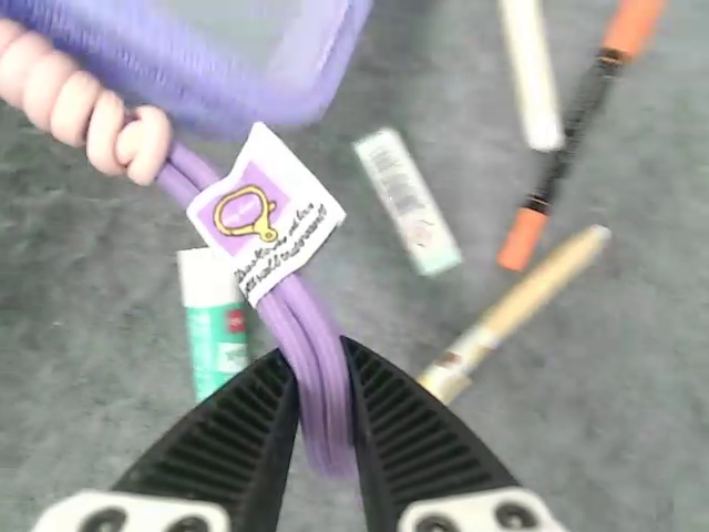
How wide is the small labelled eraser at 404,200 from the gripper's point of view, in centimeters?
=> 1.8 centimeters
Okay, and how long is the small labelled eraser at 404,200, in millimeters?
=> 60 millimeters
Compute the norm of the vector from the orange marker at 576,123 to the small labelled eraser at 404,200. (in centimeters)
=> 8.9 centimeters
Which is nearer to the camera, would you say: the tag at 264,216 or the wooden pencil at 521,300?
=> The tag
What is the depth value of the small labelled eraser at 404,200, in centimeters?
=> 19.1 centimeters
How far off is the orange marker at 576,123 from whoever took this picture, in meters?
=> 0.217 meters
